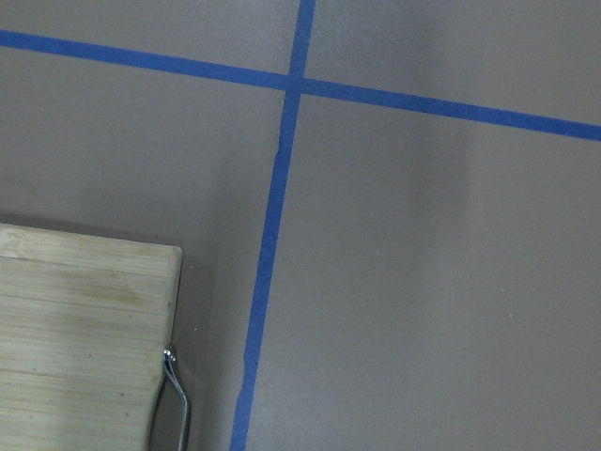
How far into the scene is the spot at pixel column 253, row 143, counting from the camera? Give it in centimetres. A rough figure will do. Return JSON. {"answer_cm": 29}
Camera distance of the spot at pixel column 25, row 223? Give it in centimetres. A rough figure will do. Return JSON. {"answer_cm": 28}
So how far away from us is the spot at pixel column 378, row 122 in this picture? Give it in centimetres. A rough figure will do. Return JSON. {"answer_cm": 29}
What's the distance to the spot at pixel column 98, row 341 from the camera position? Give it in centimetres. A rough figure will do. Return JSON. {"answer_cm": 26}
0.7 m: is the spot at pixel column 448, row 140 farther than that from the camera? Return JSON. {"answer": false}
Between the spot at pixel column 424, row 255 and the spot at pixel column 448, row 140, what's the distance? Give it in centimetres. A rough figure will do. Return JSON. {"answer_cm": 8}
